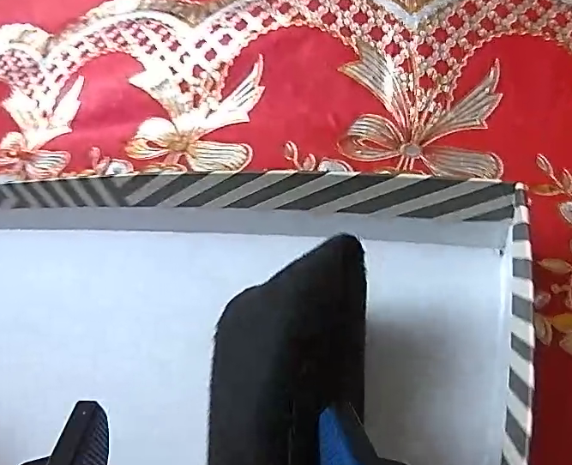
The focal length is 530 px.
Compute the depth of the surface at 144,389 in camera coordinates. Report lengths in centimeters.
Its depth is about 17.9 cm.
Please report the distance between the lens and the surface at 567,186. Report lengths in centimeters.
18.5 cm.
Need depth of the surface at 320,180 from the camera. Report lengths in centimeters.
I'd estimate 17.0 cm.
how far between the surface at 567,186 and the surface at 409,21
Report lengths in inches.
Roughly 3.8 in in a straight line.
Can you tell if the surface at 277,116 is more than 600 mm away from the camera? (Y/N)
N.
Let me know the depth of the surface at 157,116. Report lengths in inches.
The depth is 10.0 in.
